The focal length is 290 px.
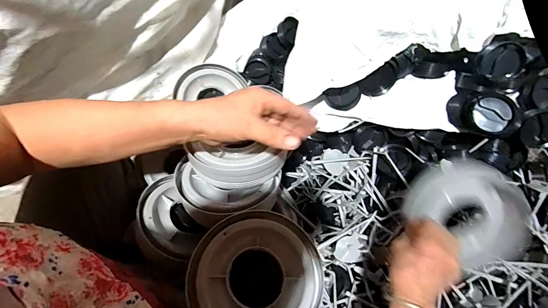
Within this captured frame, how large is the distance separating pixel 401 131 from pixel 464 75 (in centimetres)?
15.4

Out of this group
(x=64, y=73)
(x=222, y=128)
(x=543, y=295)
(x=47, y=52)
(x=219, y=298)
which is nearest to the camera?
(x=222, y=128)

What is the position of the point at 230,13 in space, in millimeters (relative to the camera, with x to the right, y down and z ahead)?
(-111, -353, 721)

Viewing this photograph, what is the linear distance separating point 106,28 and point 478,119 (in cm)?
65.8

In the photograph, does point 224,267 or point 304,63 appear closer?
point 224,267

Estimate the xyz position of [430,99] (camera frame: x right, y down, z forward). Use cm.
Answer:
(31.6, -11.0, 57.8)

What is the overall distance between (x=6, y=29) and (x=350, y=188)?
60.0cm

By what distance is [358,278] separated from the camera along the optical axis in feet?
1.809

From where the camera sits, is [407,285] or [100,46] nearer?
[407,285]

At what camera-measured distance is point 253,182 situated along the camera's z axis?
1.404 ft

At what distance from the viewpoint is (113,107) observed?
30.7 cm

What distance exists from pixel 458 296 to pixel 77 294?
0.642 m

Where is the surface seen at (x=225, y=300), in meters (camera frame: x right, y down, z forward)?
(-0.057, 0.171, 0.334)

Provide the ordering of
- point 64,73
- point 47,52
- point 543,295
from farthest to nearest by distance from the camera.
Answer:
1. point 543,295
2. point 64,73
3. point 47,52

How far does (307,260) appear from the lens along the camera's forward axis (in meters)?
0.358

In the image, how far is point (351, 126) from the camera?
0.578 metres

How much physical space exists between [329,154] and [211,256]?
0.367m

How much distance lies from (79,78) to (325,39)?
0.444m

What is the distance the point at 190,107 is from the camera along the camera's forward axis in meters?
0.302

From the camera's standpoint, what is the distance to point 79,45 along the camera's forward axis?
445mm

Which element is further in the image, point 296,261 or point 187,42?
point 187,42

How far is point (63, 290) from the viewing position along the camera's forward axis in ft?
0.777

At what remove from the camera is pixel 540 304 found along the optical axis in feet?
1.693
